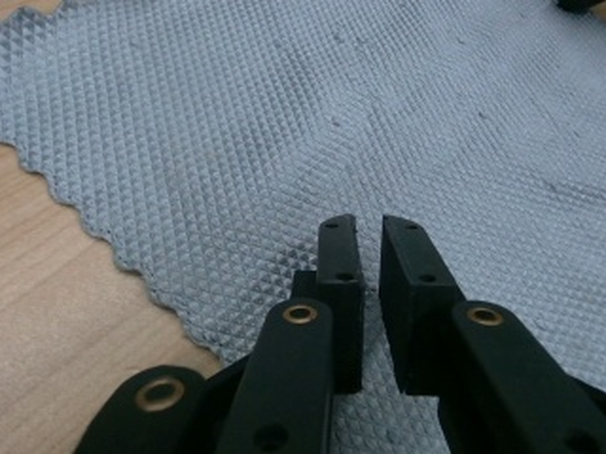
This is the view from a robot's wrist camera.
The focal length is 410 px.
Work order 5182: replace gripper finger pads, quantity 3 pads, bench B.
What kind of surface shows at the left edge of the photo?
Light wood-look surface
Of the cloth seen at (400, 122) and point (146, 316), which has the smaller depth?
point (146, 316)
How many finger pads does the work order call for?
The work order calls for 3 pads.
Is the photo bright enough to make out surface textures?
Yes, the lighting is even and bright enough to show textures, though the image is a little soft.
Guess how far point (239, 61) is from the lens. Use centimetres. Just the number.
14.5
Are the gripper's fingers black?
Yes, they are.
